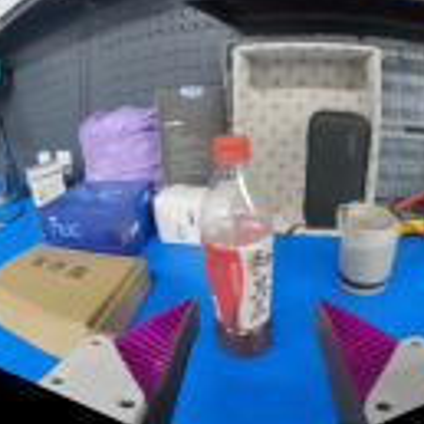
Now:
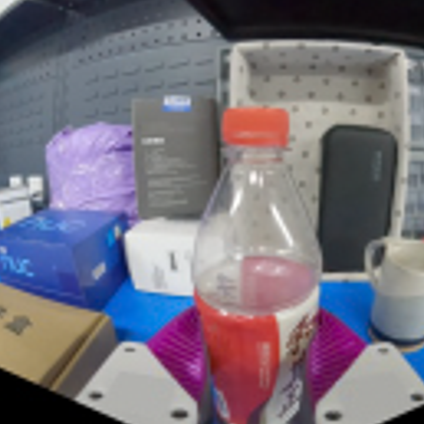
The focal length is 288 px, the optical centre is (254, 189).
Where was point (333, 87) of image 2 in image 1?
[320, 76]
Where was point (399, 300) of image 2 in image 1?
[354, 252]
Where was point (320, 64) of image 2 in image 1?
[308, 58]
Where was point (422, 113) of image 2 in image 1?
[400, 97]
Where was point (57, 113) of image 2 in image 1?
[82, 94]
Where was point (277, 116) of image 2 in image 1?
[242, 143]
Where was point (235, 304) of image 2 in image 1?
[222, 236]
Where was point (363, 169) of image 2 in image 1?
[340, 147]
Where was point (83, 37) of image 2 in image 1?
[102, 26]
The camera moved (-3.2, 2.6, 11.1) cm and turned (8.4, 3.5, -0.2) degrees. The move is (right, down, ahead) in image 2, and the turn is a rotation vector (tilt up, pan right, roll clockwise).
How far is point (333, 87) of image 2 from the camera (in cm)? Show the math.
Same point in image 1: (320, 76)
Lens distortion: too large to triangulate
Depth ≈ 42.5 cm
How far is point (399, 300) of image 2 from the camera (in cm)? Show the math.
Same point in image 1: (354, 252)
Lens distortion: too large to triangulate
Depth ≈ 23.6 cm
